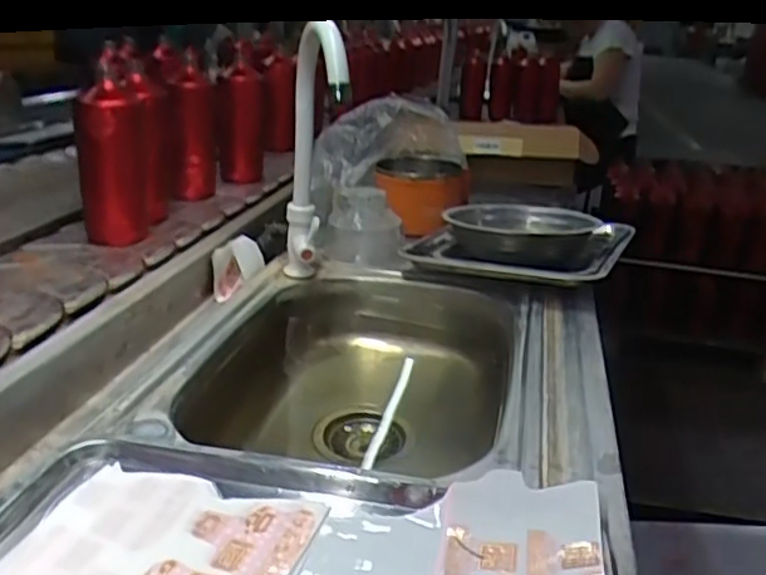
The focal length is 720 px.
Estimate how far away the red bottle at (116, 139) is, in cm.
88.4
